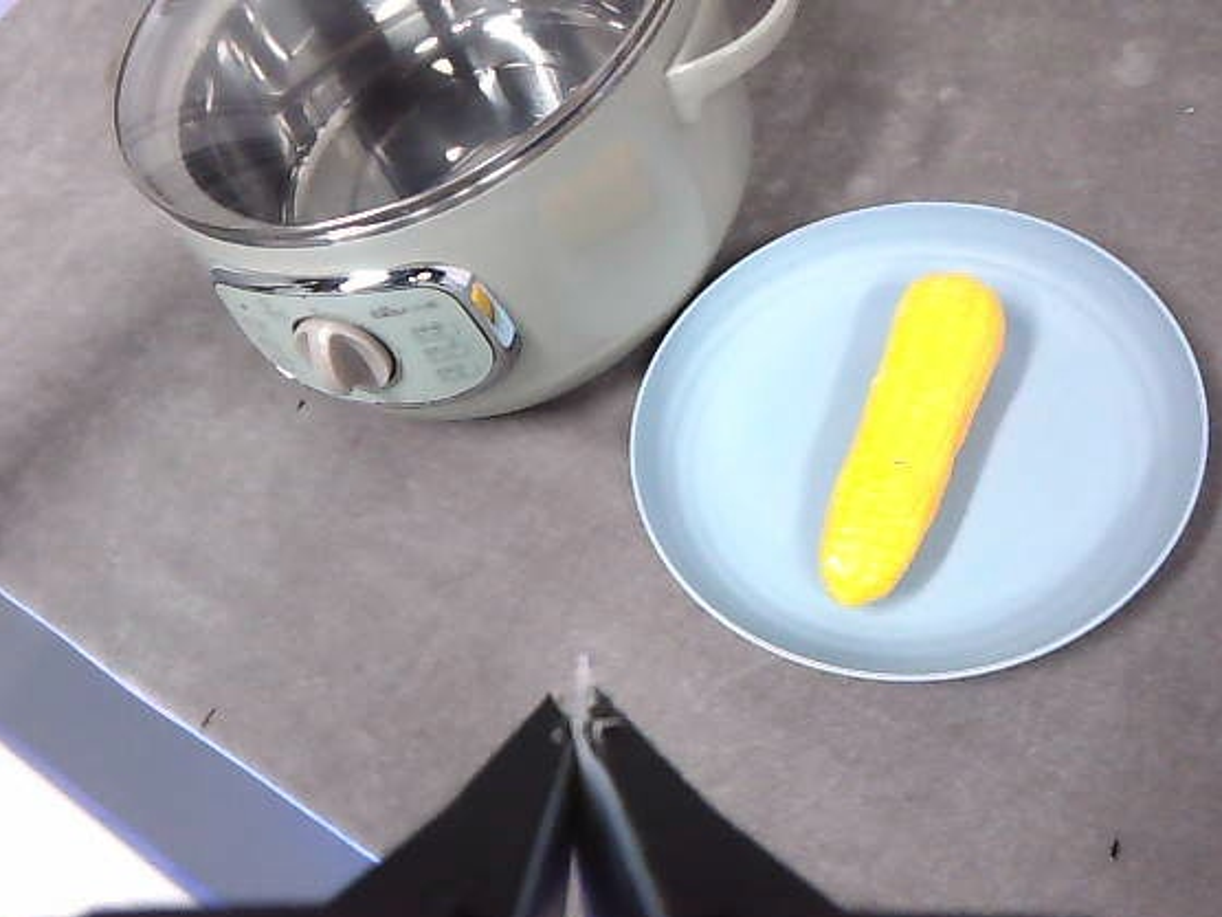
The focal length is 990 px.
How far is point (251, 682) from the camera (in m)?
0.429
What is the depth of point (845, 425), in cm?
39.2
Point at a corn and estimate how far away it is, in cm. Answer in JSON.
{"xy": [913, 432], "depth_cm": 34.5}
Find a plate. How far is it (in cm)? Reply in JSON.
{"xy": [1111, 396], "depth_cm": 36.4}
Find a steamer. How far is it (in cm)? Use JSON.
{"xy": [453, 179], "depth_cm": 32.3}
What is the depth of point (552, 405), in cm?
44.5
